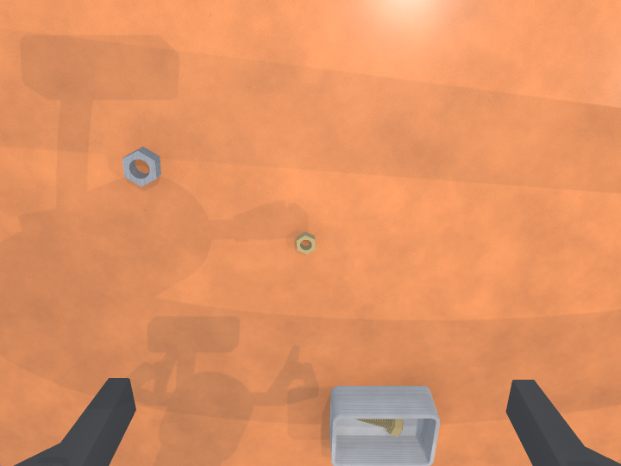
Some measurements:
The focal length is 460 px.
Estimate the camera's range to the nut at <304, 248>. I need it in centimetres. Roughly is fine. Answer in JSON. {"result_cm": 41}
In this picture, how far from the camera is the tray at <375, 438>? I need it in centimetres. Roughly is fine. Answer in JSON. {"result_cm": 51}
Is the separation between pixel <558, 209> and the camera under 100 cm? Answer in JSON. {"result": true}
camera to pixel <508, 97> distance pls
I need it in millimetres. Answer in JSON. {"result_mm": 359}
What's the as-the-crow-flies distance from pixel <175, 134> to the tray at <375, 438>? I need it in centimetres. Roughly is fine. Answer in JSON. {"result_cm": 38}
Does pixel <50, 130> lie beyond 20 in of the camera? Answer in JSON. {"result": false}
